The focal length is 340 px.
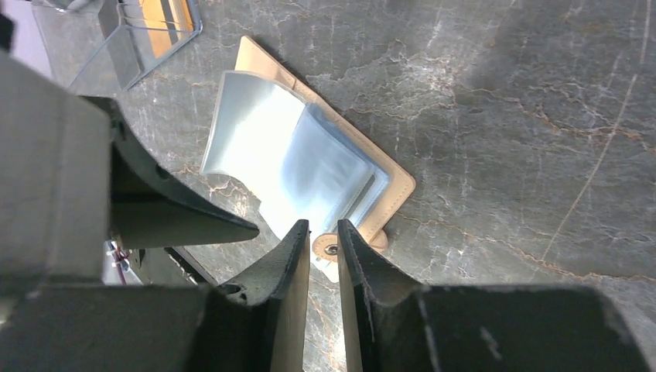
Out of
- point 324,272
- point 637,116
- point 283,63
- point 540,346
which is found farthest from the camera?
point 324,272

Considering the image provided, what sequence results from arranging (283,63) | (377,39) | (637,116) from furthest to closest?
(283,63)
(377,39)
(637,116)

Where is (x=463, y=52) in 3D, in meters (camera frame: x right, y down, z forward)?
(0.063, -0.062, 0.153)

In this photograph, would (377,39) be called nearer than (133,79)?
Yes

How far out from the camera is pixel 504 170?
15.4cm

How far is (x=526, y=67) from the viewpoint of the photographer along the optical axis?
13.9cm

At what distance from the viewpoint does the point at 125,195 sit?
13.6cm

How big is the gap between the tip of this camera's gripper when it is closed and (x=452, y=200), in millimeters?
72

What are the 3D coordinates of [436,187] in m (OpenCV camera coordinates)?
(0.059, 0.000, 0.178)

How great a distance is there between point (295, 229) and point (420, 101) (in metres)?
0.096

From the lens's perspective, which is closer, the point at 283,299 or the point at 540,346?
the point at 540,346

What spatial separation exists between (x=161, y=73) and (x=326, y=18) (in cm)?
21.7

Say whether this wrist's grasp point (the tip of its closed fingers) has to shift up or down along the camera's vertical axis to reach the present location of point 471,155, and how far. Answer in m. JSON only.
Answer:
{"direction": "up", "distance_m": 0.033}

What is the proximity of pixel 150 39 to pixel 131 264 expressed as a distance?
1.200ft

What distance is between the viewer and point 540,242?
15.2cm

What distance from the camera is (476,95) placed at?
0.505 ft

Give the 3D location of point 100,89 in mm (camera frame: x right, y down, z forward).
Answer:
(-305, -132, 447)

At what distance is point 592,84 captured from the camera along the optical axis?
127mm

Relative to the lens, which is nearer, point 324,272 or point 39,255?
point 39,255

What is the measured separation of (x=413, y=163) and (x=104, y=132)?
142mm

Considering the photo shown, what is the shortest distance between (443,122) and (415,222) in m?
0.058

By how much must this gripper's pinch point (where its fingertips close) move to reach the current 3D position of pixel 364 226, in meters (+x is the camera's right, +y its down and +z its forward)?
(0.025, 0.007, 0.059)

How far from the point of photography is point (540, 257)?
0.505 feet

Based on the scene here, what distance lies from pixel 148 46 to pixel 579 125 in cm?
36.7

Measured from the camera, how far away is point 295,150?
0.219 m

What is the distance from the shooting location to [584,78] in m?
0.128

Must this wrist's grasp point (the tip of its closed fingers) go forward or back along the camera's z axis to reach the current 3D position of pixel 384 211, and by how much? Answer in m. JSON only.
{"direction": "forward", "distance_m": 0.049}
